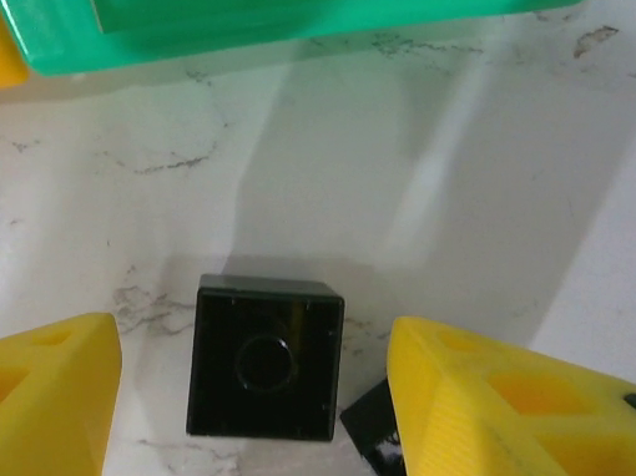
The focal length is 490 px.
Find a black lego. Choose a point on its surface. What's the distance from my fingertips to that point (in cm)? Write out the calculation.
Where the fingertips would meet: at (255, 340), depth ≈ 9.5 cm
Black lego: at (265, 359), depth ≈ 10.6 cm
Ahead = object depth − fingertip depth = 10.6 − 9.5 = 1.1 cm
Right of the fingertips ≈ 0.2 cm
Down from the fingertips ≈ 0.7 cm
Straight-line distance = √(ahead² + right² + down²) = √(1.1² + 0.2² + 0.7²) = 1.3 cm
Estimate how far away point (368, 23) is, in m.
0.10
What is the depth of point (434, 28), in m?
0.13
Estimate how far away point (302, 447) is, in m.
0.13
